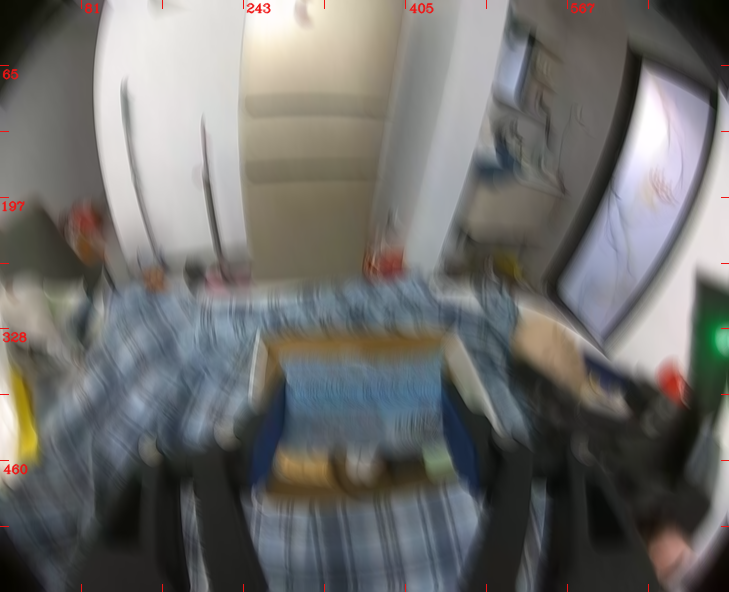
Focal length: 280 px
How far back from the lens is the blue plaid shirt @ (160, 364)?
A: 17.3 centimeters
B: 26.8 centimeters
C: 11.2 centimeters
B

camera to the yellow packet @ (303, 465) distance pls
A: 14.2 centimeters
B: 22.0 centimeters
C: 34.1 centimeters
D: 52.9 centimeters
B

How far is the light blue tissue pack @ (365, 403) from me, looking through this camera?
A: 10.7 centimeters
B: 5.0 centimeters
A

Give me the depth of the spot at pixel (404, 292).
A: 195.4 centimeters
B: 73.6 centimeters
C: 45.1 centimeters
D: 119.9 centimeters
C

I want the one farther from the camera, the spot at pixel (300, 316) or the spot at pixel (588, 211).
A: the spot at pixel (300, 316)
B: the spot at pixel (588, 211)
B

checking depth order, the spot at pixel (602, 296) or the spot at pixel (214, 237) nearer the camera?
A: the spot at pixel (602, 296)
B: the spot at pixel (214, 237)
B

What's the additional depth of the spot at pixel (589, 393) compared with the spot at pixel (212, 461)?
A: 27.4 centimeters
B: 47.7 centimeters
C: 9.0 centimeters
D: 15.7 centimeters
A

